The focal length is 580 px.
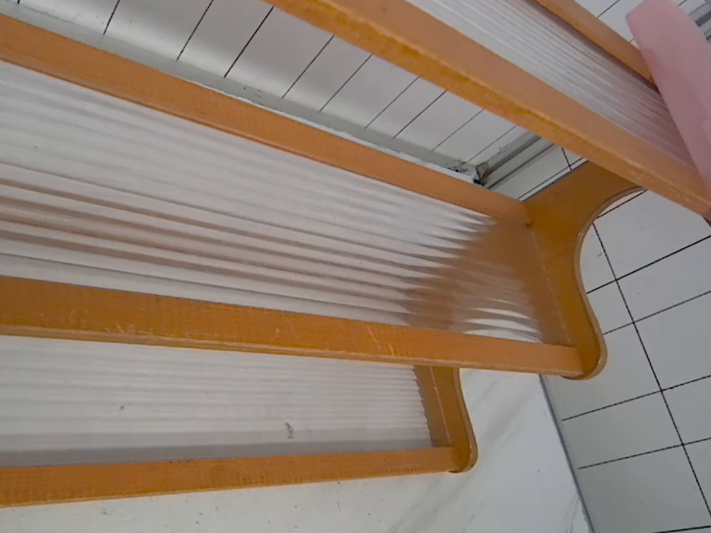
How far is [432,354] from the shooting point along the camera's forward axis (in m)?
0.367

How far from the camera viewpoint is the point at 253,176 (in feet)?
1.091

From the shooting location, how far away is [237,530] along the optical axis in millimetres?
394

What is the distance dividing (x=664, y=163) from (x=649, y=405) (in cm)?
46.5

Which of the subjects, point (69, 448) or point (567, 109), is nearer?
point (567, 109)

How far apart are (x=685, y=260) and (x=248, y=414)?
1.689ft

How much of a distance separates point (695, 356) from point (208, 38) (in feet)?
1.925

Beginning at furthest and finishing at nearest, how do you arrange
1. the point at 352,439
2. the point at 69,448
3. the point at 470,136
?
the point at 470,136
the point at 352,439
the point at 69,448

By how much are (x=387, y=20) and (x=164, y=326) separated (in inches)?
5.53

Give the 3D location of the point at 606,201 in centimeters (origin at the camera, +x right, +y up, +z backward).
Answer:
(17.8, 4.3, -48.5)

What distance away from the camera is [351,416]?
0.510m

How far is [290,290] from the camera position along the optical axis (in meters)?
0.318

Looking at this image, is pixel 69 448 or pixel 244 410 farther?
pixel 244 410

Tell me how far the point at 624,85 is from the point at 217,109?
0.689ft

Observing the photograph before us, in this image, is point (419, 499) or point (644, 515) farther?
point (644, 515)

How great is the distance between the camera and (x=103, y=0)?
47.3 cm

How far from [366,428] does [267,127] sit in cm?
27.8

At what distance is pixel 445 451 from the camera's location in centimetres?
55.0

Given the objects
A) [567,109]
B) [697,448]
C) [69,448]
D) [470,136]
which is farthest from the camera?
[470,136]

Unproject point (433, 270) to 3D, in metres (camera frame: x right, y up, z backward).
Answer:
(0.048, -0.004, -0.414)

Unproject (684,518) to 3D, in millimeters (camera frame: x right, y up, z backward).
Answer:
(332, -250, -681)

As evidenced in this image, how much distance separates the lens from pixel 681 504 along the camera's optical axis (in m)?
0.686

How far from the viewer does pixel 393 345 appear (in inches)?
13.60
